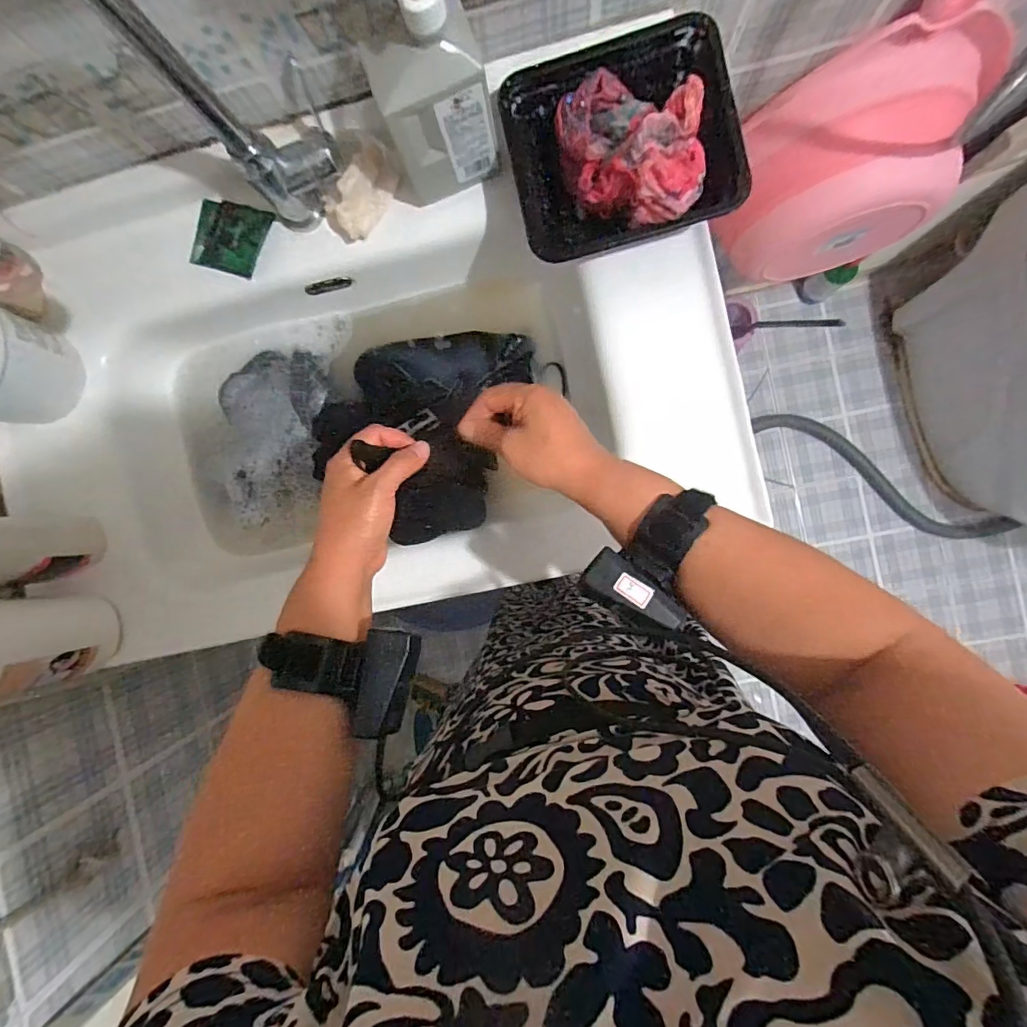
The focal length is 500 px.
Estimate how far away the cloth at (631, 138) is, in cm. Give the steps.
Opposite edges: (604, 68), (604, 218)
Actual span ~ 12.8 cm
Span in the image = 218 - 68 = 150 px
Distance from the camera = focal length * actual span / span in the image = 500 * 12.8 / 150 = 42.7 cm
